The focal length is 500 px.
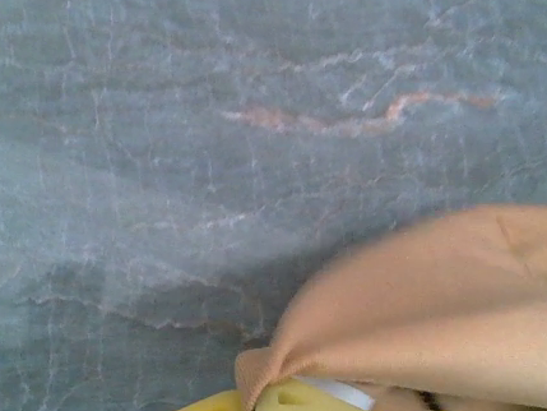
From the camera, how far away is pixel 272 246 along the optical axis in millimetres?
237

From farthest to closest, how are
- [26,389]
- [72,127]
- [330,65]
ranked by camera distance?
[330,65] > [72,127] > [26,389]

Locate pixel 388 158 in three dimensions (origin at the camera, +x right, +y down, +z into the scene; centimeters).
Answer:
(6.1, -2.5, 27.1)

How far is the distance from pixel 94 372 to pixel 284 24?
0.618 ft

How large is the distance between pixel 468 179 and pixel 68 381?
0.758ft

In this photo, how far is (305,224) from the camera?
246mm

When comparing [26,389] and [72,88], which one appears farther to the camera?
[72,88]

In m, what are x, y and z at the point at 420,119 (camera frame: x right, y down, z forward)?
(0.081, -0.048, 0.283)

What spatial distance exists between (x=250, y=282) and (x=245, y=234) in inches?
0.88

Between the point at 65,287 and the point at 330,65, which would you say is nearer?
the point at 65,287

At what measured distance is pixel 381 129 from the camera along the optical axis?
272 millimetres

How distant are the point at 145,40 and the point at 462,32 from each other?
190 mm

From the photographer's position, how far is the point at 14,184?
198 millimetres

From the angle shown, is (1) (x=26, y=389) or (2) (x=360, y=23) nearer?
(1) (x=26, y=389)

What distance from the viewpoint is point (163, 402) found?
0.21 m

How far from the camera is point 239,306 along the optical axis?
226 mm

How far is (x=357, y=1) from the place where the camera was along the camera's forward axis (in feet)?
0.92

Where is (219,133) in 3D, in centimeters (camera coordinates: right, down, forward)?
(-2.5, -3.4, 23.6)

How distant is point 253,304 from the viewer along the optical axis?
229mm

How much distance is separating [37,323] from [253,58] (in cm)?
15.6

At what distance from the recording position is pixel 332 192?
25.4 cm

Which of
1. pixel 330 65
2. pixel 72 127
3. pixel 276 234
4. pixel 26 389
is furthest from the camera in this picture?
pixel 330 65

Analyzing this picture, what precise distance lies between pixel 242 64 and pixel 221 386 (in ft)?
0.50
